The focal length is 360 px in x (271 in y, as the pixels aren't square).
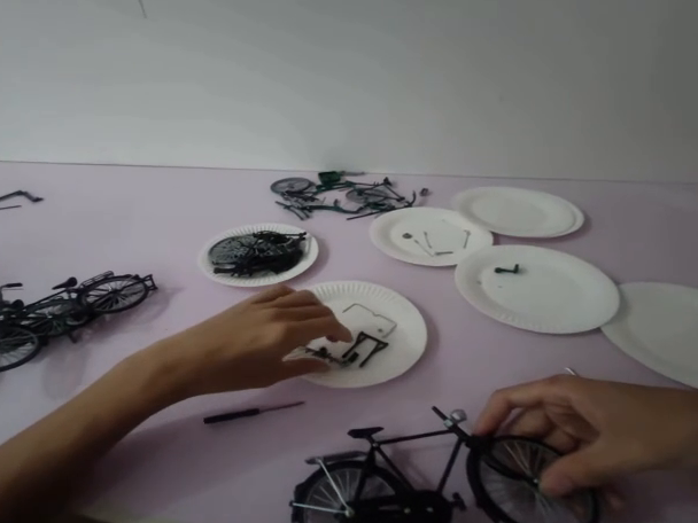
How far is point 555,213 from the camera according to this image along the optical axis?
1.742 ft

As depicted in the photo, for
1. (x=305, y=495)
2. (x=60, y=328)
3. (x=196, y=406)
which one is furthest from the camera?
(x=60, y=328)

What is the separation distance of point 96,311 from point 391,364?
0.311 metres

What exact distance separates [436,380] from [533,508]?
113 millimetres

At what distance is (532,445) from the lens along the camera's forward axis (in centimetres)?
26.3

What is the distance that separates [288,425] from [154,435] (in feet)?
0.348

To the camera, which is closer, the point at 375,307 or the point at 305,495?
the point at 305,495

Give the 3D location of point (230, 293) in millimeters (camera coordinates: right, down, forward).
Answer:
(-136, 48, 406)

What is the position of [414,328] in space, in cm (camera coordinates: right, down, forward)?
(6.2, 8.5, 36.0)

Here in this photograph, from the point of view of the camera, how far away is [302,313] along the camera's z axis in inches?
10.75

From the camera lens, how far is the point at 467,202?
1.810 ft

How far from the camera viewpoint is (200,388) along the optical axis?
0.233 meters

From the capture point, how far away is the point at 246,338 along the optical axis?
0.800 ft

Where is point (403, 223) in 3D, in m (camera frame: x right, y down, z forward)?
(0.074, -0.069, 0.515)

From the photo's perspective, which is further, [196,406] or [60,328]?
[60,328]

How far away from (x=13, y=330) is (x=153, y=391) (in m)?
0.223

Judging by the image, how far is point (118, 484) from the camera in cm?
24.0

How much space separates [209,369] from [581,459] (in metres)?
0.238

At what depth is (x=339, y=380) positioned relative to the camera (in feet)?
1.026

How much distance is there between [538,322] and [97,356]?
1.444 ft

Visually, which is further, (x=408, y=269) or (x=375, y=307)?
(x=408, y=269)

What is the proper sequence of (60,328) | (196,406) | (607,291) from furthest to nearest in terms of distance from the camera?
(607,291)
(60,328)
(196,406)

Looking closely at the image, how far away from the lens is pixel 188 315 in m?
0.383
